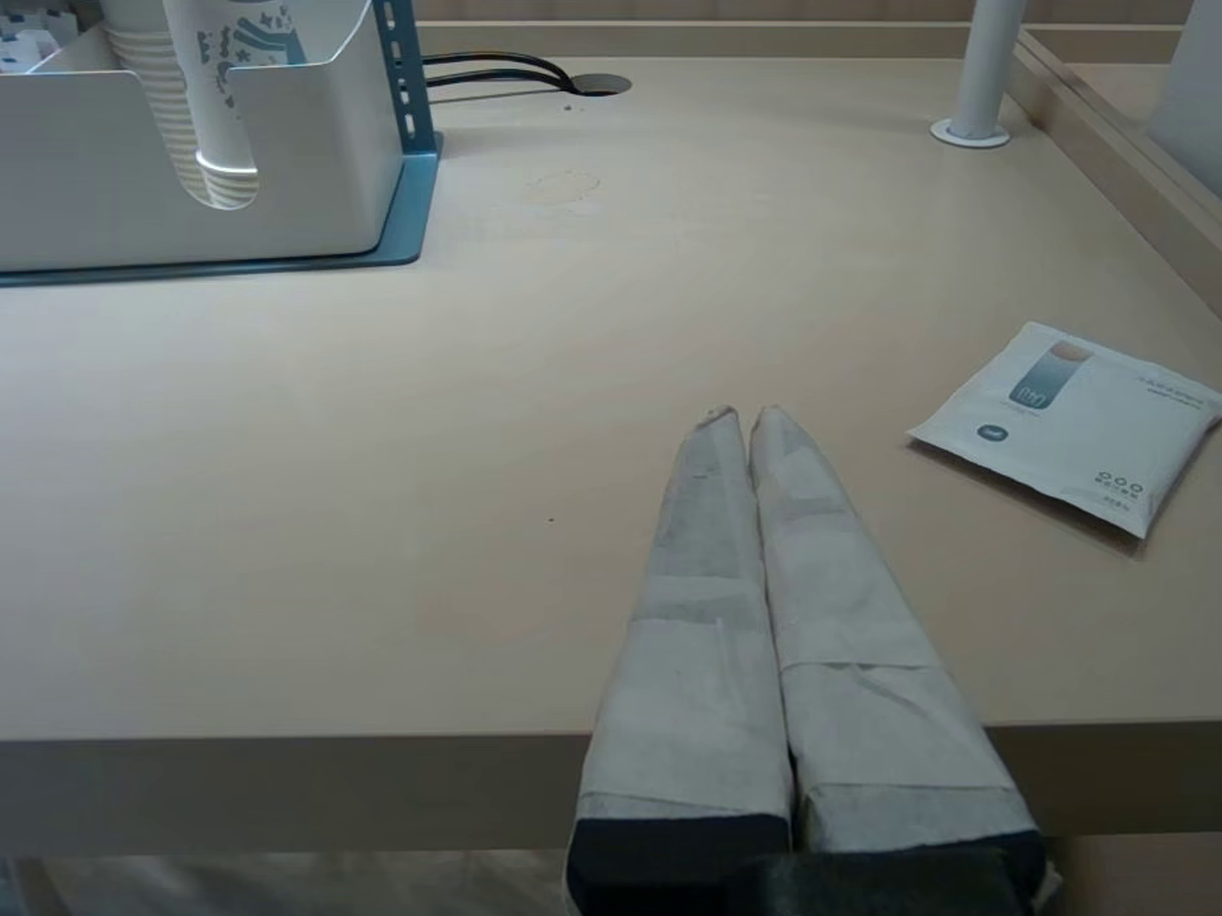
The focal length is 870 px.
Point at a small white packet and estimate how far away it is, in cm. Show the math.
Location: (1074, 417)
Edge pixels: (976, 375), (1183, 466)
Apparent size = sqrt((1183 - 976)**2 + (466 - 375)**2) = 226 px
Actual size ~ 9.5 cm
Distance from the camera = focal length * actual size / apparent size = 870 * 9.5 / 226 = 36.6 cm
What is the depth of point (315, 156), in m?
0.45
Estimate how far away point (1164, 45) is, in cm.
77.8
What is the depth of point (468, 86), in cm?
71.0
